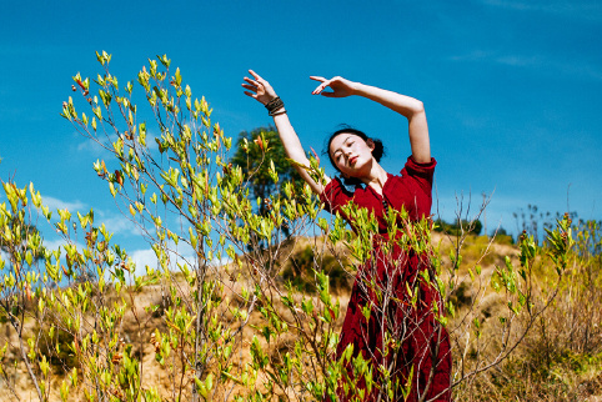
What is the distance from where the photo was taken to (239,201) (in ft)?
8.84

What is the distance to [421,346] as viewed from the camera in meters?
3.09

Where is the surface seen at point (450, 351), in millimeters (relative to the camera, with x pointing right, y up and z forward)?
(743, -764, 3078)

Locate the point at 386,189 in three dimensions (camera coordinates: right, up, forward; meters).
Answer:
(0.45, 0.06, 3.27)

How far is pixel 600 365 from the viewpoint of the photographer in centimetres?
669

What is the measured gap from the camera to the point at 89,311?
290 centimetres

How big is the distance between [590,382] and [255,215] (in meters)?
5.29

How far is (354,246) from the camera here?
2.68 metres

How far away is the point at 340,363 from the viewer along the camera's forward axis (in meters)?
2.43

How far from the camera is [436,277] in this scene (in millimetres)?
2642

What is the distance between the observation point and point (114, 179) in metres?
2.74

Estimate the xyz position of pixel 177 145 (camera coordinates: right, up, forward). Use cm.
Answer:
(-58, 25, 275)

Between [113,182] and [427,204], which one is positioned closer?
[113,182]

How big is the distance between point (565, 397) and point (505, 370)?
75 centimetres

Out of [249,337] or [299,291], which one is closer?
[299,291]

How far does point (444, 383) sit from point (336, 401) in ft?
3.14

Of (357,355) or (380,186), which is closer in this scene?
(357,355)

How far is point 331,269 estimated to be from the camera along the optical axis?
696cm

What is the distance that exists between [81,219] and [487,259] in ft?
26.5

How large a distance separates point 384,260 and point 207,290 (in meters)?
0.84

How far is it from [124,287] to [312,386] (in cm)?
104
